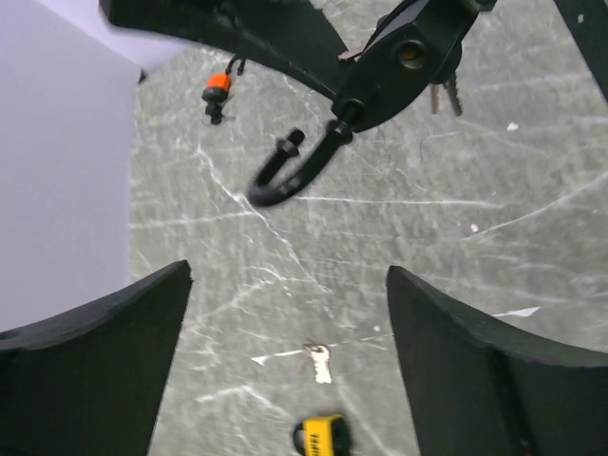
Q1. Would the small silver key at (321, 363) remain out ahead of the end effector after it moves 1 inch forward?
A1. Yes

Q2. In the photo, does the yellow padlock at (321, 435) appear to the left of the hand?
A2. No

Q3. Does the end effector have to travel left to line up with the small silver key at (321, 363)?
A3. No

Q4. the depth at the yellow padlock at (321, 435)? Don't use digits.
A4. Fifteen inches

